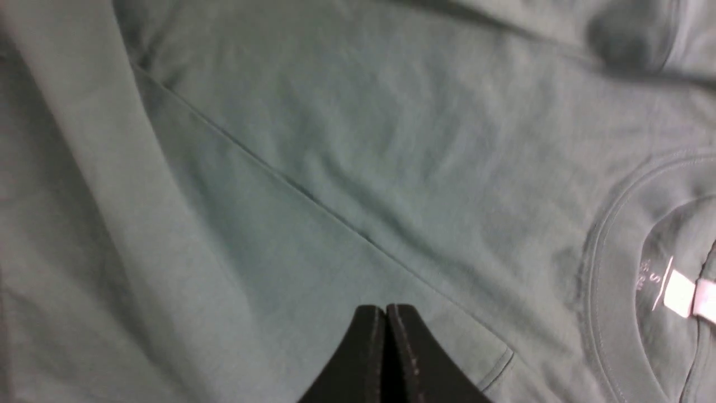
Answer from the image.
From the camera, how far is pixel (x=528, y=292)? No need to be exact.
0.27 metres.
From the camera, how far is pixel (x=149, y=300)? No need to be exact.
0.24 metres.
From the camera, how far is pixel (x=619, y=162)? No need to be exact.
0.29 metres.
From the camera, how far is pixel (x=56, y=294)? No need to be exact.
0.25 metres.
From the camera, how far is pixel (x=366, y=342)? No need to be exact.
0.09 metres.
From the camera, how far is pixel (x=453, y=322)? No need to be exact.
0.26 metres.
